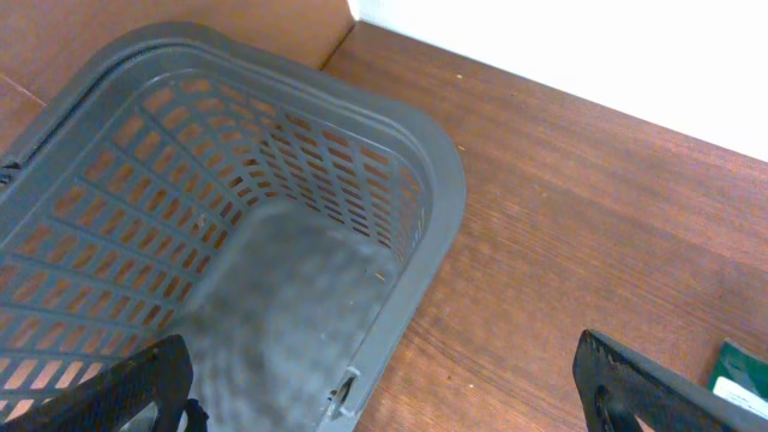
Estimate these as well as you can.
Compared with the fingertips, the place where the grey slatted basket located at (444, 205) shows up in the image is higher.
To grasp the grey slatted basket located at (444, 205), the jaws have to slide right.
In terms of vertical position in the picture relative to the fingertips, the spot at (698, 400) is further down.
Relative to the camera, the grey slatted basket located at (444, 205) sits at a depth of 213 mm.
